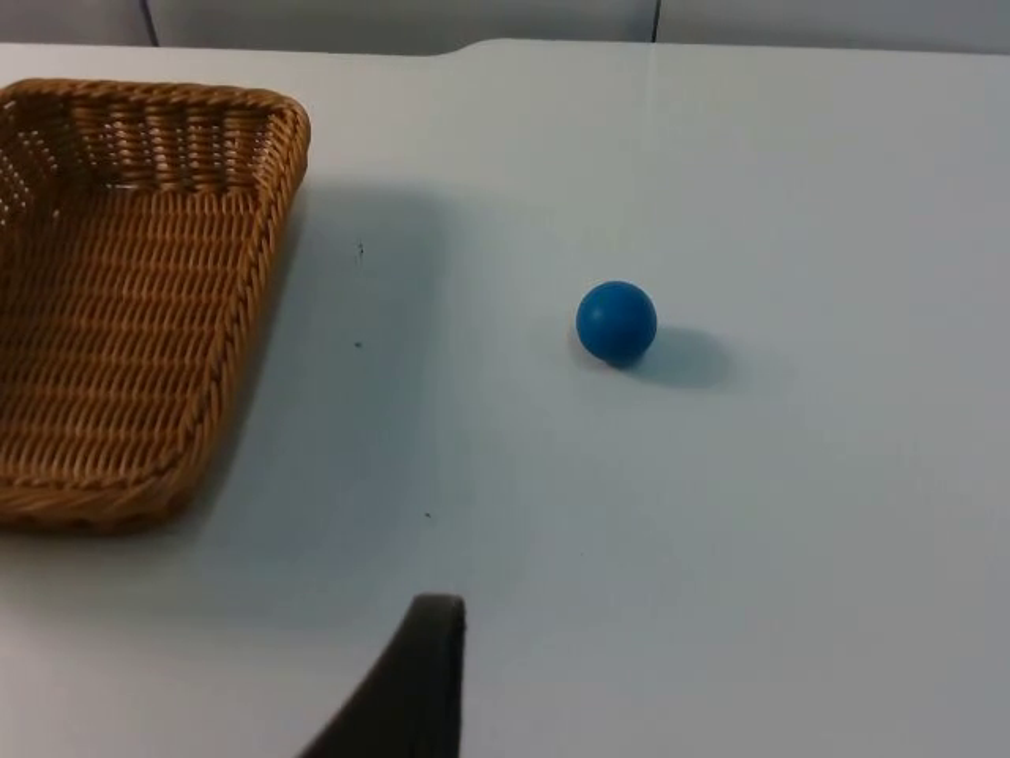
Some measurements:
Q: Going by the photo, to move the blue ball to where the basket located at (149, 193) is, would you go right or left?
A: left
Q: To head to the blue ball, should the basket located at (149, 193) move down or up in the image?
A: down
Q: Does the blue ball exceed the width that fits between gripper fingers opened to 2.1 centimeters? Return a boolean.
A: true
